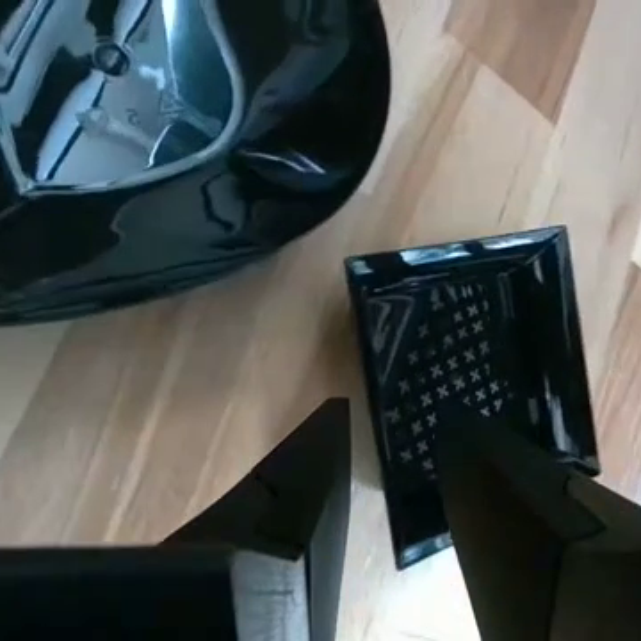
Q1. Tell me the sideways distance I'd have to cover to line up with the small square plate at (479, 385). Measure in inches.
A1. 0.8 inches right

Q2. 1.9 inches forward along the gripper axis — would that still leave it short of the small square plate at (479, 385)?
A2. no

